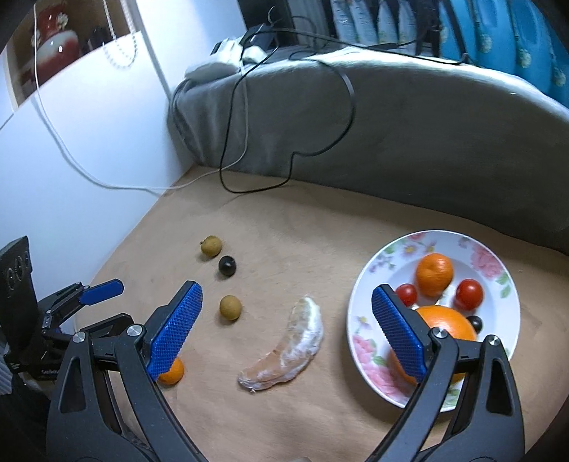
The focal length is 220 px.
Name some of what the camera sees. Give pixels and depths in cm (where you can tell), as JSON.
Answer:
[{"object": "tangerine", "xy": [434, 274], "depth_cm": 16.7}, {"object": "dark cherry", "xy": [475, 323]}, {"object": "pomelo segment", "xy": [287, 353], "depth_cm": 17.1}, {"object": "floral plate", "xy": [500, 270]}]

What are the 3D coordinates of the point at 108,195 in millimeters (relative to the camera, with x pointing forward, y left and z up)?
(340, 356, 69)

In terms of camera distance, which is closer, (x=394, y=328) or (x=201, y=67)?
(x=394, y=328)

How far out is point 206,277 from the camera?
279 millimetres

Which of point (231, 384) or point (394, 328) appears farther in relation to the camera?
point (231, 384)

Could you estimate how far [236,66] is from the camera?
285mm

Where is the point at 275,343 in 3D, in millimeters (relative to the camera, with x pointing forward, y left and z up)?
(201, 9, -112)

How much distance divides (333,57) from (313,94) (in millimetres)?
55

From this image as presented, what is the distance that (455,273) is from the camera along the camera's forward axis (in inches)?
7.05

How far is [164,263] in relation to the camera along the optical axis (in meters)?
0.312

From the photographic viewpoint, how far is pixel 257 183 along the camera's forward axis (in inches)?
15.40

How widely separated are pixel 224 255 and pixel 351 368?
213 millimetres

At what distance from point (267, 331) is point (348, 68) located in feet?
0.954

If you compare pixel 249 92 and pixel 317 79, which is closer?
pixel 317 79

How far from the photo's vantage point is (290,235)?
29.0 cm

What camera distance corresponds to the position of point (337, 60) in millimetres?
188

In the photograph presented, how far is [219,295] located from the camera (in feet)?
0.836

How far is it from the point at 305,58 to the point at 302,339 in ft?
1.027
